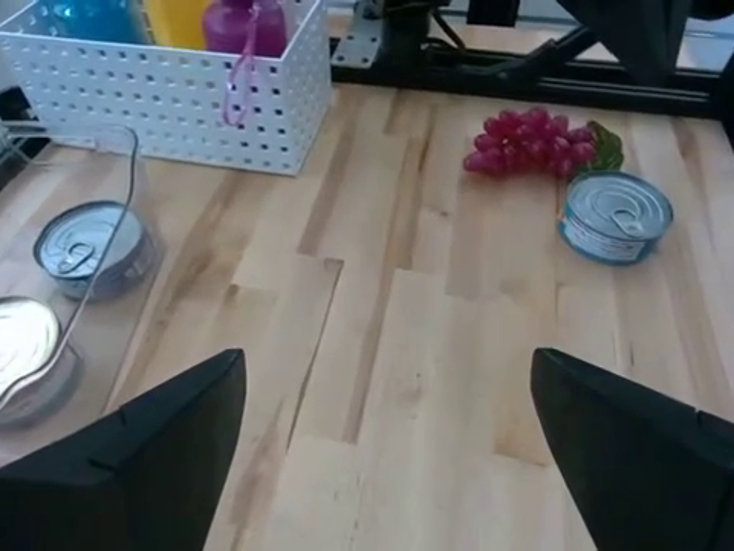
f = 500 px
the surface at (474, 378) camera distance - 36 cm
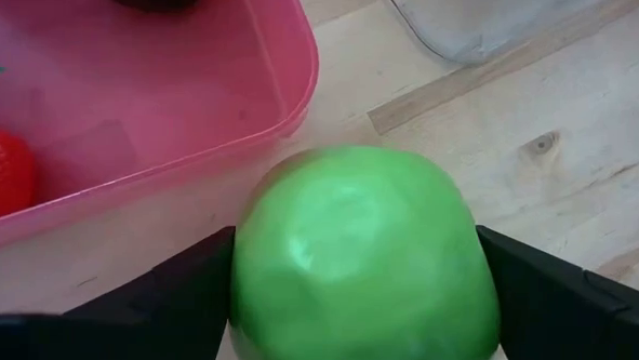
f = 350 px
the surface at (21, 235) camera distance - 14 cm
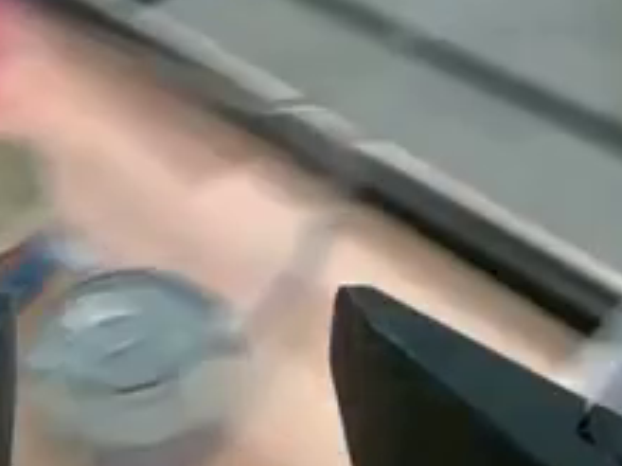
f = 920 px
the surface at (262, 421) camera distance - 40 cm
